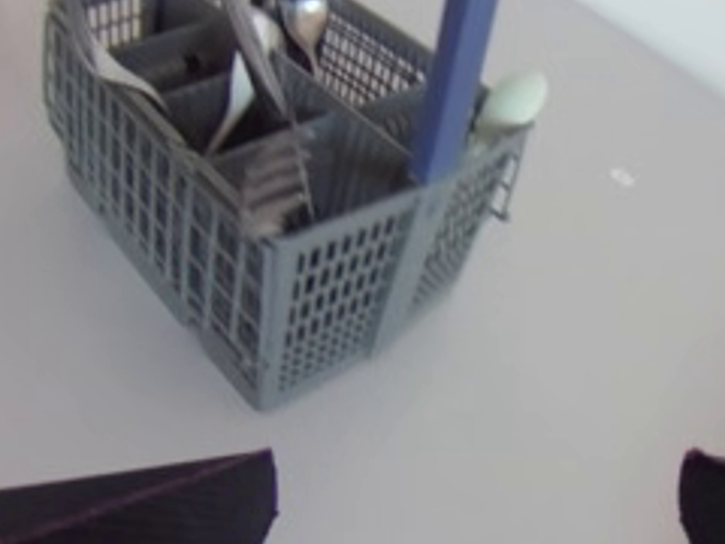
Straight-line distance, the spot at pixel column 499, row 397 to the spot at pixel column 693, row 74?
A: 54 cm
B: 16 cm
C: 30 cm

A

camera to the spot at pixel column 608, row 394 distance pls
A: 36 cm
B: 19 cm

A

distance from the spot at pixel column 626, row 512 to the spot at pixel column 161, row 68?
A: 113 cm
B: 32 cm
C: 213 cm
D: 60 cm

B

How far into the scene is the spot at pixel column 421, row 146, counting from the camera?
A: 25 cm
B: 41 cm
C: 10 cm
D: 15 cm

A

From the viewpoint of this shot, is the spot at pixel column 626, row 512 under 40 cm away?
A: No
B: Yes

B

